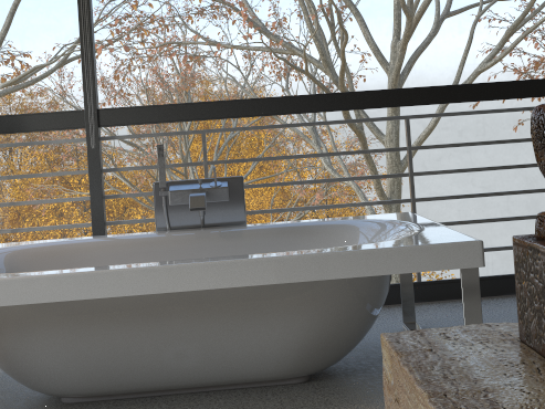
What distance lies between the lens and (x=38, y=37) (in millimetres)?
6728

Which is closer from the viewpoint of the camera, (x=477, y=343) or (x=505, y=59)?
(x=477, y=343)

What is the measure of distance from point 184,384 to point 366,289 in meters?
0.70

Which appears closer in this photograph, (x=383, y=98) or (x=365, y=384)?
(x=365, y=384)

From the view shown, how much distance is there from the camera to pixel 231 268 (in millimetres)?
3010

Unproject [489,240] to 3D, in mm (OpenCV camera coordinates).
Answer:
(1482, 244, 6692)

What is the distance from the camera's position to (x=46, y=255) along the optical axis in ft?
13.4

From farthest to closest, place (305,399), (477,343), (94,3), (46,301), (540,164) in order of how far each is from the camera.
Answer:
1. (94,3)
2. (305,399)
3. (46,301)
4. (477,343)
5. (540,164)

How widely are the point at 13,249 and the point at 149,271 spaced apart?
1271mm

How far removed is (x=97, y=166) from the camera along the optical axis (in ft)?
16.0

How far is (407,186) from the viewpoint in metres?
6.65

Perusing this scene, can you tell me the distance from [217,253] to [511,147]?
331 cm

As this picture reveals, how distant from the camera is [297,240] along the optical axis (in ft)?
13.6

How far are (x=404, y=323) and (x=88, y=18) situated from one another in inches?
83.5

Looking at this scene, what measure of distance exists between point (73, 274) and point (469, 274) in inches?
47.3

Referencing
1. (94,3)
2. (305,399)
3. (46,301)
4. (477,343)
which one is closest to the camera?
(477,343)

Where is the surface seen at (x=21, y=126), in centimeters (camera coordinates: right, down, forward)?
(-123, -39, 487)

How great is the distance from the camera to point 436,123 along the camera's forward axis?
1863cm

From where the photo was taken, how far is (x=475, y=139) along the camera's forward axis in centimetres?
670

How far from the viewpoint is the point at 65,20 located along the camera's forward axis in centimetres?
674

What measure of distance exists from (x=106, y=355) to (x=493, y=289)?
2348mm

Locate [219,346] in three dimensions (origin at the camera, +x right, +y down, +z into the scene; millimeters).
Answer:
(-174, 467, 3322)

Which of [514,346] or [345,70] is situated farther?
[345,70]
